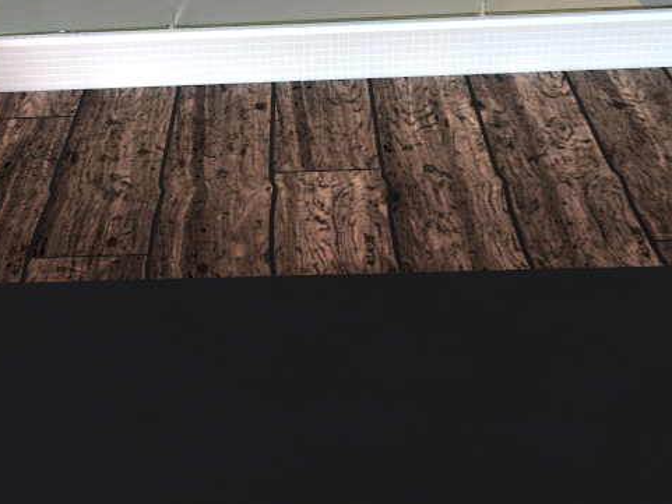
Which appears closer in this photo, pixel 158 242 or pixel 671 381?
pixel 671 381

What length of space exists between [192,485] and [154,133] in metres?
2.13

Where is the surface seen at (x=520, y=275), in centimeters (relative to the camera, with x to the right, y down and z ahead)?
(9, 1, 59)

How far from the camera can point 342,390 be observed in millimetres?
520

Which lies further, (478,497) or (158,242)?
(158,242)

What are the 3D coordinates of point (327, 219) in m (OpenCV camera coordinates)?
(-0.02, -0.06, 2.23)

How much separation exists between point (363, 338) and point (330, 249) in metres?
1.59

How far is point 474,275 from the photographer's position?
1.95 ft

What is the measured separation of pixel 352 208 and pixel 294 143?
30 centimetres

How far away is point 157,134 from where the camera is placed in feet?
8.34

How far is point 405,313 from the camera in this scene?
0.57 m

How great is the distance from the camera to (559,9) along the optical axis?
2.73m

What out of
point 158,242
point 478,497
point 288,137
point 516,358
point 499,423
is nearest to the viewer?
point 478,497

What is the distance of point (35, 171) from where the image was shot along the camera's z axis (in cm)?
241

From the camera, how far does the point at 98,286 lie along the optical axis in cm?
59

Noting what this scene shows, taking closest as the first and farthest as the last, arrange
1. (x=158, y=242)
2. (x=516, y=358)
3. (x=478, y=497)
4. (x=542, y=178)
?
(x=478, y=497), (x=516, y=358), (x=158, y=242), (x=542, y=178)

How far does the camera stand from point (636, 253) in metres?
2.12

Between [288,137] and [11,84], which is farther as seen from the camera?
[11,84]

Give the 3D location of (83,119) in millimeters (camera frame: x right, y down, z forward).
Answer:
(-542, -285, 2613)

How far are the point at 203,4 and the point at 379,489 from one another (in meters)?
2.32

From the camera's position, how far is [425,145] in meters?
2.47

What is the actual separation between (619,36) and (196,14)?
919 millimetres

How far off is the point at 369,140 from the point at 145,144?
0.45m
